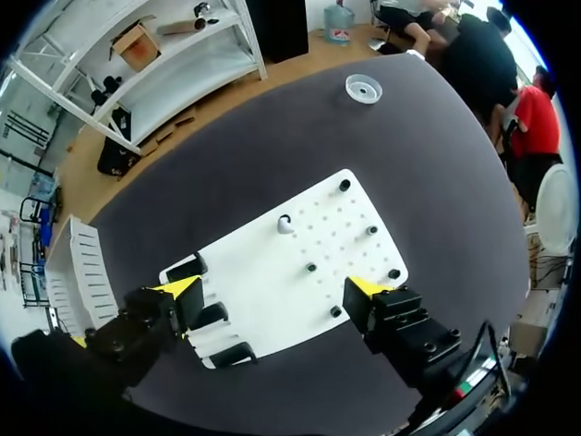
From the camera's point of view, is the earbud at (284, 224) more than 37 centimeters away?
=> nope
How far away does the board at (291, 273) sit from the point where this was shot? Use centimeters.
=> 21.5 centimeters
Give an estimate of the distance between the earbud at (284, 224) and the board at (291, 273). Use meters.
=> 0.062 meters
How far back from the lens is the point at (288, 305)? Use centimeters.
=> 20.9 centimeters
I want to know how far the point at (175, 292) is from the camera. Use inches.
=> 3.1 inches
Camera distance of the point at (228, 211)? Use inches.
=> 9.4 inches
